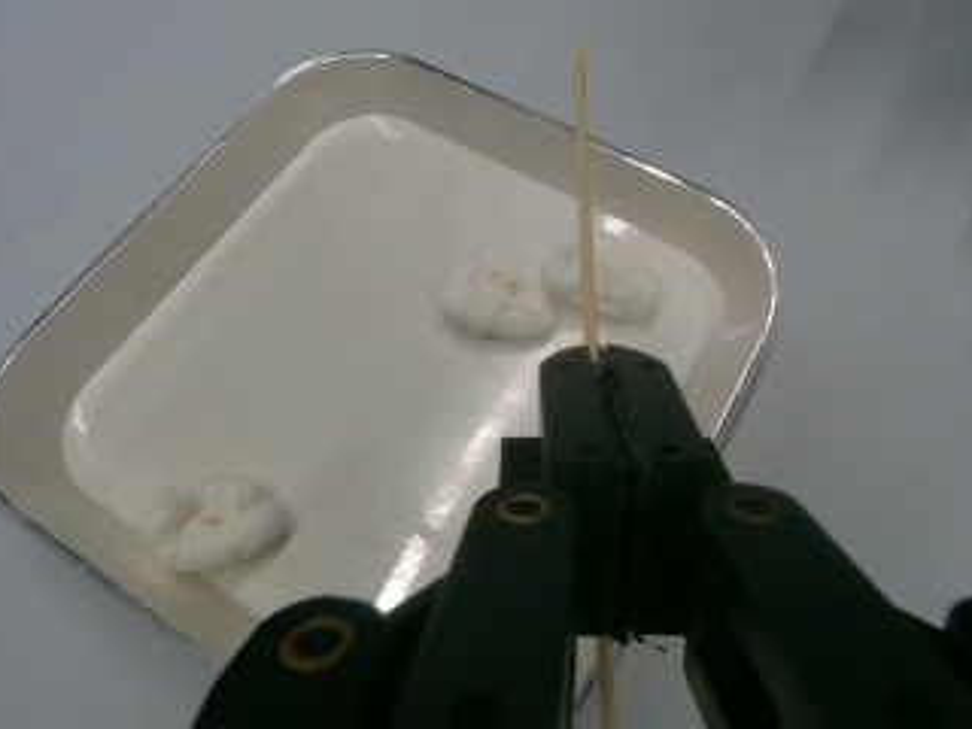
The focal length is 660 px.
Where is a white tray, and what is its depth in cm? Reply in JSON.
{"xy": [247, 350], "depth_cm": 17.1}
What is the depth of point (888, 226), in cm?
18.9
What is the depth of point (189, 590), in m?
0.142
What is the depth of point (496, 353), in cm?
17.1
